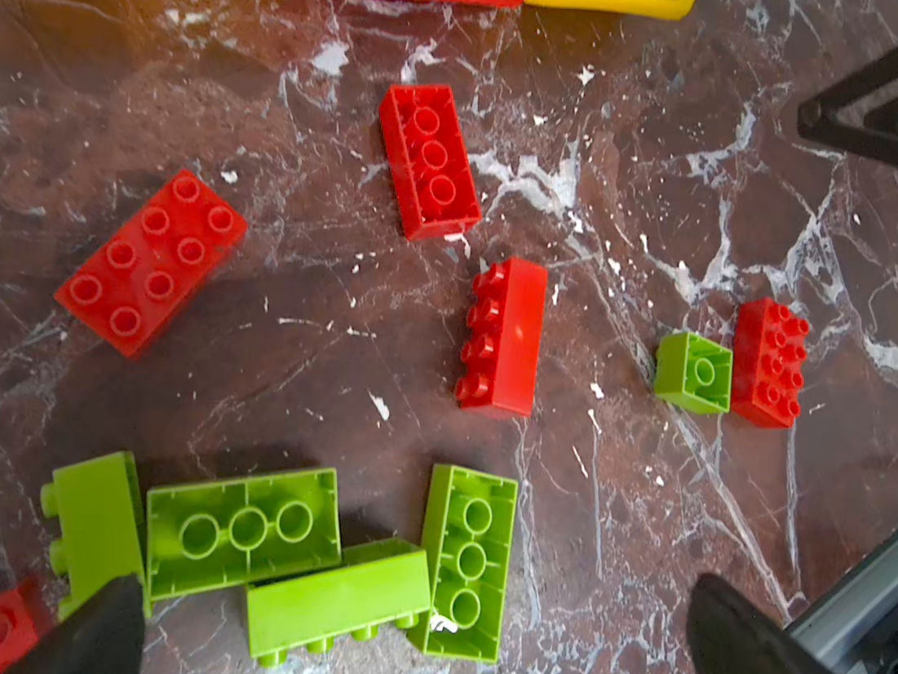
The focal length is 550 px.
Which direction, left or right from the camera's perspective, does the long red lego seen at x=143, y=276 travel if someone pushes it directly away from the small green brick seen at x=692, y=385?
left
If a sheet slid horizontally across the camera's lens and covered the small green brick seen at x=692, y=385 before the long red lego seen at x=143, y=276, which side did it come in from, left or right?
right
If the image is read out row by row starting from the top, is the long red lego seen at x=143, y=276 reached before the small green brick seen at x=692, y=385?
yes
